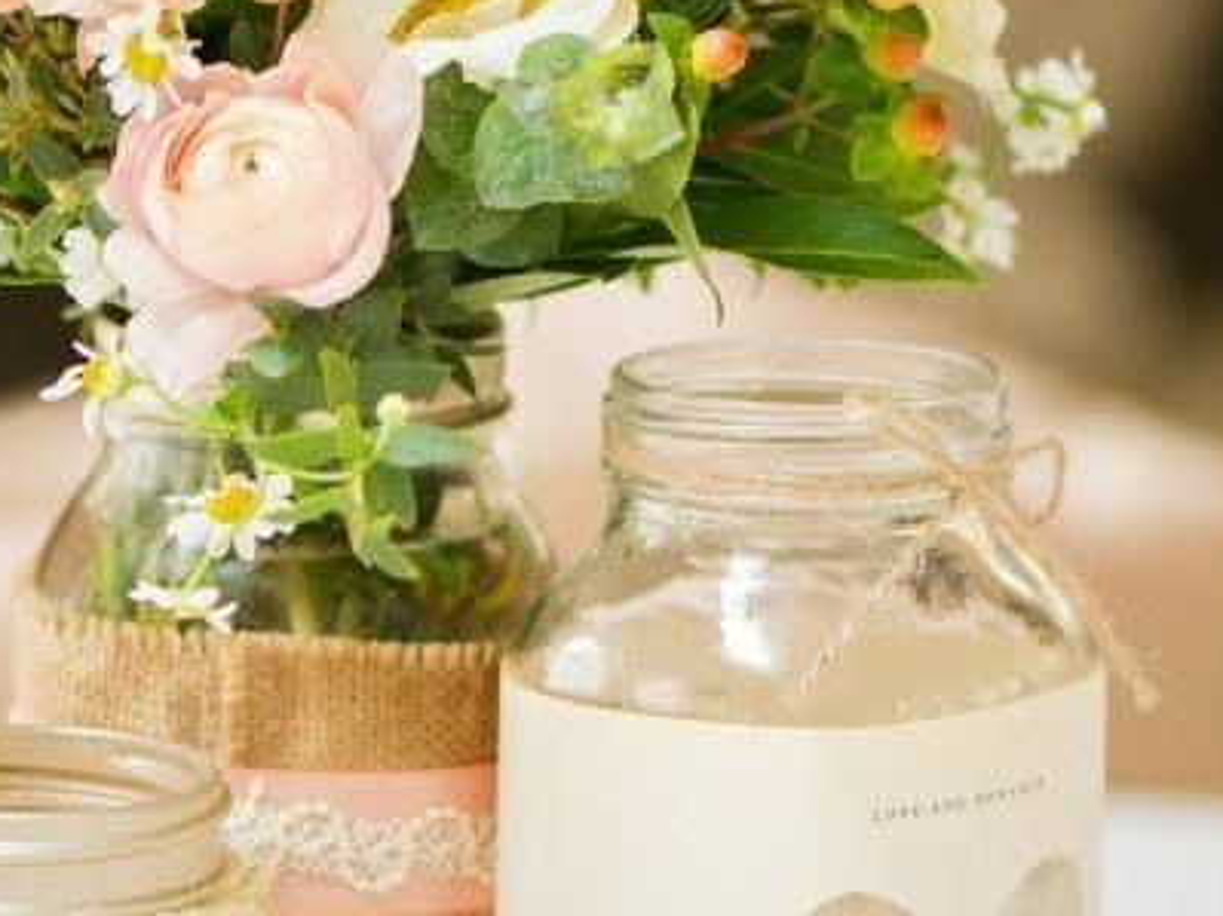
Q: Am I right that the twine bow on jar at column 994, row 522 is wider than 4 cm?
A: Yes
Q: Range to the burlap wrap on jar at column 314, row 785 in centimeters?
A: Roughly 106.4 cm
